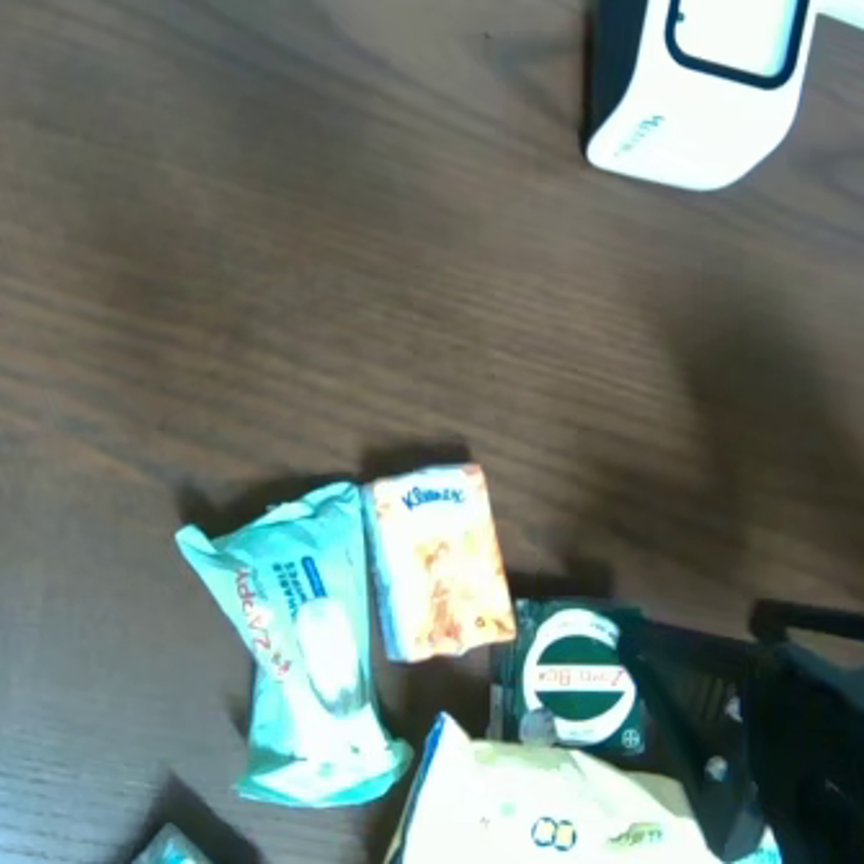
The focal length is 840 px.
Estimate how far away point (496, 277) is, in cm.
40.6
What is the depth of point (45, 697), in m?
0.318
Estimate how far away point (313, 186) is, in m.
0.388
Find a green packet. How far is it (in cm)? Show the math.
Position in the image: (282, 571)
Opposite edges: (267, 513), (339, 804)
Span in pixels = sqrt((339 - 267)^2 + (804 - 513)^2) = 300 px
True span ≈ 10.9 cm
Distance = focal length * true span / span in pixels = 840 * 10.9 / 300 = 30.5 cm
